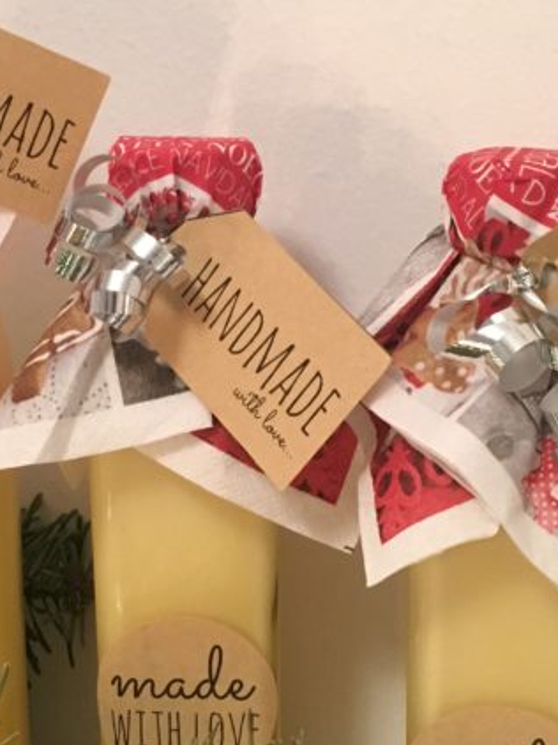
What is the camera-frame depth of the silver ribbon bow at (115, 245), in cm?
34.4
